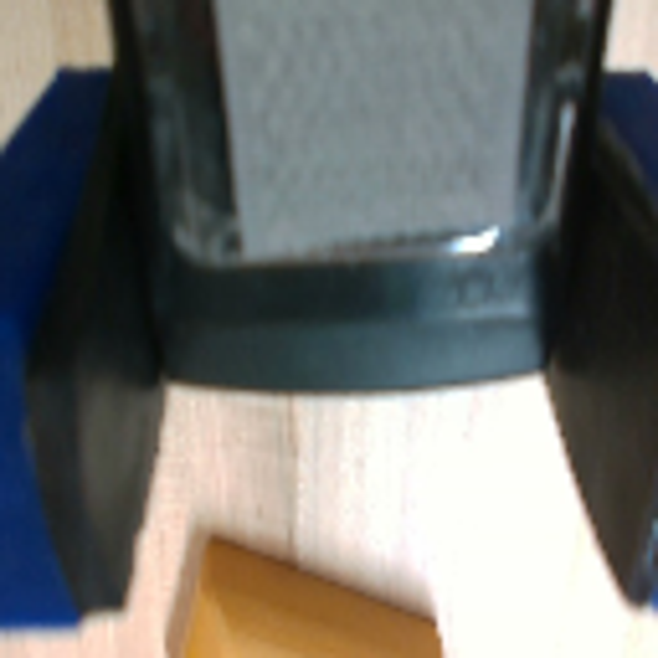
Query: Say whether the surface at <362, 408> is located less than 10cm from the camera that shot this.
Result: nope
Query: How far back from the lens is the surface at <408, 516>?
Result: 22.5cm
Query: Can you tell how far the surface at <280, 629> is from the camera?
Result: 20.2cm
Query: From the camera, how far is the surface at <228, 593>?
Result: 20.3cm
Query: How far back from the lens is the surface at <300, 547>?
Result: 22.4cm
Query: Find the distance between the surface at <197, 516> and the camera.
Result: 21.7cm
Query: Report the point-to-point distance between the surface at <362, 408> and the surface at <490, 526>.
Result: 6.4cm
